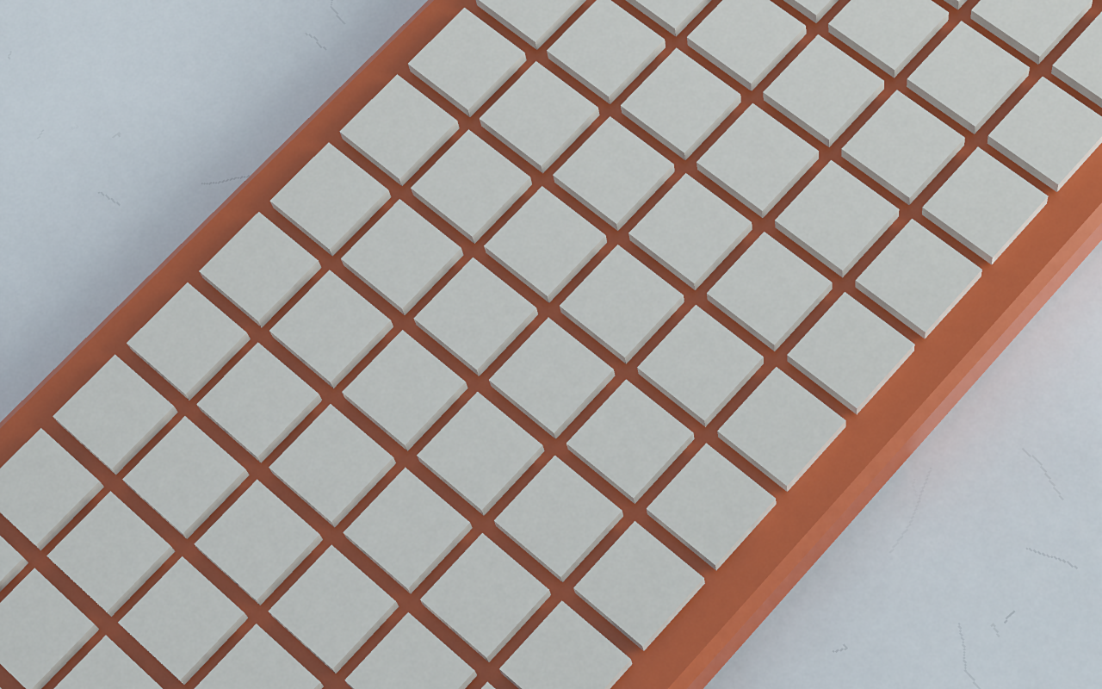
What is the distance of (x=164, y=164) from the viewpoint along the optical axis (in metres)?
0.472

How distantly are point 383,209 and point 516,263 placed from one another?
0.029 metres

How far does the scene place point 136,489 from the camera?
1.398ft

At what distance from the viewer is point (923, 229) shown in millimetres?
429

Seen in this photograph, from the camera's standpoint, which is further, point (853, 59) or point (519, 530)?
point (853, 59)

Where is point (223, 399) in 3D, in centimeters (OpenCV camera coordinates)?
(-6.0, 1.0, 43.1)

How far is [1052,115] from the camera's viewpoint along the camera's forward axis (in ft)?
1.429

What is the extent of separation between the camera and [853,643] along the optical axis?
41.8 centimetres

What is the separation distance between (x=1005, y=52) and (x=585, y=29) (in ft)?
0.260

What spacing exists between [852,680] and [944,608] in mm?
21

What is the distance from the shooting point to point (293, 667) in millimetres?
410

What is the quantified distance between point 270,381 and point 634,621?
0.266 ft

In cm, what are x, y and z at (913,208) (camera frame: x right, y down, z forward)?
(6.6, -2.5, 43.5)

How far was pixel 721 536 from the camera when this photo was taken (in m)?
0.410

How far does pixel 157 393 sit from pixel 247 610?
0.045m

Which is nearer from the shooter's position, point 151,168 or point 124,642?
point 124,642

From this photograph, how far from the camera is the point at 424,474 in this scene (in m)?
0.424

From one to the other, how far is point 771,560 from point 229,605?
0.095 meters

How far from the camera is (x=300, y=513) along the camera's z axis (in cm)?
42.4

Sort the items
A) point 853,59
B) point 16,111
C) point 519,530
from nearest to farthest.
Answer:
point 519,530
point 853,59
point 16,111

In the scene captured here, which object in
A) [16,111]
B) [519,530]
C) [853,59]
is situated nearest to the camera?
[519,530]

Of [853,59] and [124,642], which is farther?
[853,59]

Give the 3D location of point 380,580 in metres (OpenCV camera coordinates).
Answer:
(-0.030, 0.042, 0.417)
